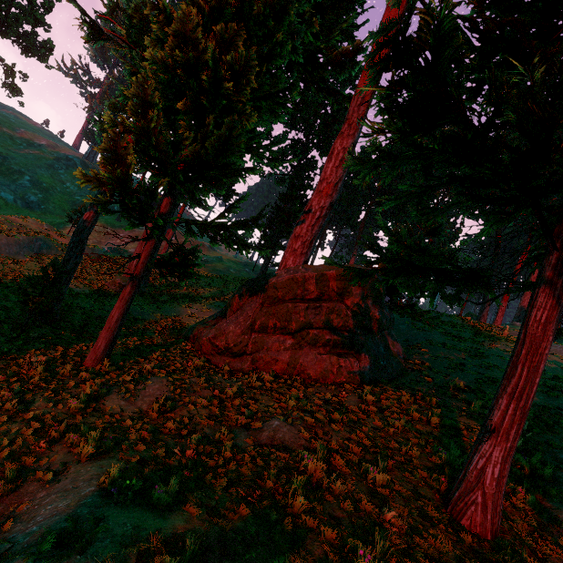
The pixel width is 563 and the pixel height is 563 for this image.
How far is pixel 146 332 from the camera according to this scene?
16.9m

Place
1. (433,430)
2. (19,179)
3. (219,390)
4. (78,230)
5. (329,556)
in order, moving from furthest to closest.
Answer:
(19,179) > (78,230) > (219,390) > (433,430) > (329,556)

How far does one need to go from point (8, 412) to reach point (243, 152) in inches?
456

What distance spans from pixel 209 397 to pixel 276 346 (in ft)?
13.4

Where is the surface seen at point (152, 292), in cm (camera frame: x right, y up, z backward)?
(-1106, -97, -2484)

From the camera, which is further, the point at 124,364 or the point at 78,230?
the point at 78,230

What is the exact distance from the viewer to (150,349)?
14344 mm

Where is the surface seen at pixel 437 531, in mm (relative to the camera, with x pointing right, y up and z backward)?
(2648, -4242, -4967)

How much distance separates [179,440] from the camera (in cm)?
738

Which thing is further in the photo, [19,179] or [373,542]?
[19,179]

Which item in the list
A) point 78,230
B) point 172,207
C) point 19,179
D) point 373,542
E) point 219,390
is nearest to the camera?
point 373,542

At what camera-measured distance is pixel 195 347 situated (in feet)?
49.8

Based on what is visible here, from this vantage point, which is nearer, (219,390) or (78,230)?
(219,390)

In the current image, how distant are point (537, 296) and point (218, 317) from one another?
1364 centimetres

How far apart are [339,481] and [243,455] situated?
7.02 ft

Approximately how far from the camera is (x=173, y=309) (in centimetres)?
2194

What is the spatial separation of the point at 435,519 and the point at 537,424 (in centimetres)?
735

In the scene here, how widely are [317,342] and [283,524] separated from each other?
8426mm

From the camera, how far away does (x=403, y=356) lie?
46.5ft

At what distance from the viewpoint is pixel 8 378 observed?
924cm

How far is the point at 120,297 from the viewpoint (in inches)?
461

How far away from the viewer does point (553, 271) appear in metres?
5.57

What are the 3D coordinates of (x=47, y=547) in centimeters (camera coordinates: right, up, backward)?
(-265, -300, -326)
